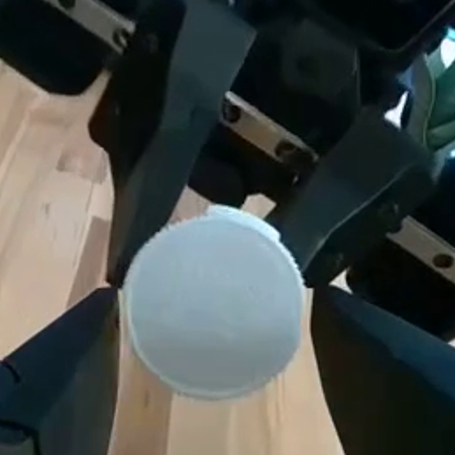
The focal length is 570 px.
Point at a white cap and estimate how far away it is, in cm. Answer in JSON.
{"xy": [213, 292], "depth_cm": 9.0}
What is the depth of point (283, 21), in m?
0.17
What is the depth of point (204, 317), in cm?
9.0
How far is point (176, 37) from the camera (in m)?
0.15
